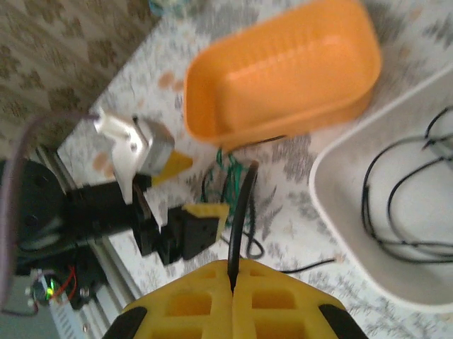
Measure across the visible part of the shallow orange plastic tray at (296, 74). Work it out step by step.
Physical size: about 24.2 cm
Opposite edges: (185, 103), (378, 46)
Apparent size = sqrt((378 - 185)^2 + (103 - 46)^2) = 201 px
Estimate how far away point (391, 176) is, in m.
0.298
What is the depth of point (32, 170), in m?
0.190
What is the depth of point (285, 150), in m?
0.367
